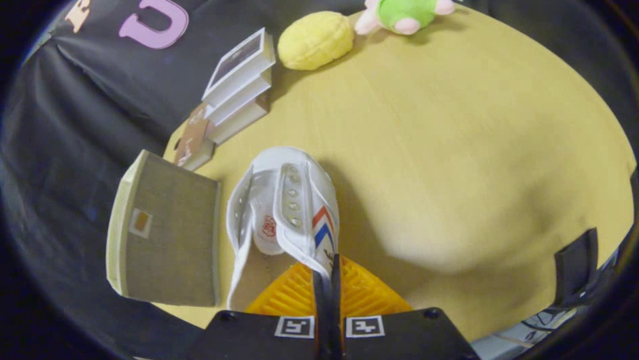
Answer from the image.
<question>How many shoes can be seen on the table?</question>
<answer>One</answer>
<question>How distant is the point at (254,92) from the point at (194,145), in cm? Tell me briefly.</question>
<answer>Approximately 22.8 centimeters.</answer>
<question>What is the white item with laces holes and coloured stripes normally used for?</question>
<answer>Wearing on a foot</answer>
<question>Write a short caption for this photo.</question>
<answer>A gripper reaches toward a white sneaker on a light wooden table with other objects around it.</answer>
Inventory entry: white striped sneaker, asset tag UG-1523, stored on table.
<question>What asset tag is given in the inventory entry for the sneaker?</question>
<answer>UG-1523</answer>
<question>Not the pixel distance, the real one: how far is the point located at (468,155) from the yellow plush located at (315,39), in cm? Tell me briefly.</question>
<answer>Close to 33.8 centimeters.</answer>
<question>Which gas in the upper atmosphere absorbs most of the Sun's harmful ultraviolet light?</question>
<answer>Ozone</answer>
